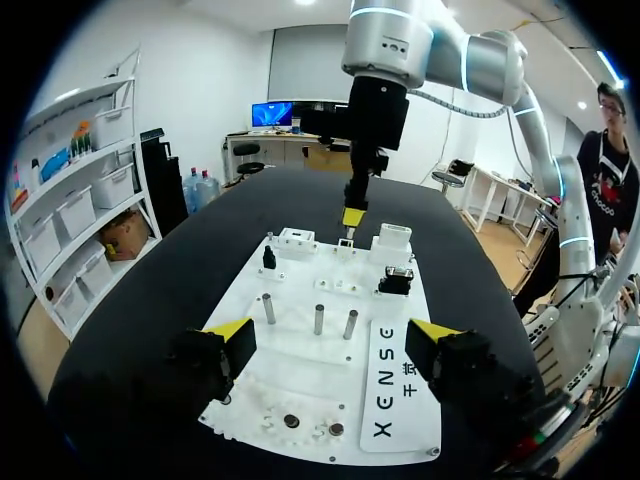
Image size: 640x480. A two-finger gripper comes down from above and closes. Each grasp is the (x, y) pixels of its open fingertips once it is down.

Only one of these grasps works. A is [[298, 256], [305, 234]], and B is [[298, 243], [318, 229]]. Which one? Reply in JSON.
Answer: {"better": "A", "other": "finger_hits_object"}

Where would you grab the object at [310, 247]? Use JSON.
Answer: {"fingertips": [[274, 245], [316, 250]]}

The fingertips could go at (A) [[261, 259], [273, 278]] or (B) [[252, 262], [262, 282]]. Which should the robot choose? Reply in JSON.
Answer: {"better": "A", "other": "slips"}

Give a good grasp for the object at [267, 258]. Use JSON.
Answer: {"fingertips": [[252, 264], [290, 269]]}

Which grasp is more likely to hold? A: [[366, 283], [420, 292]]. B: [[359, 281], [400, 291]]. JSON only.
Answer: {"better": "A", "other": "finger_hits_object"}

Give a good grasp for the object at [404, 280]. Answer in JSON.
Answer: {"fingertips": [[364, 285], [421, 291]]}

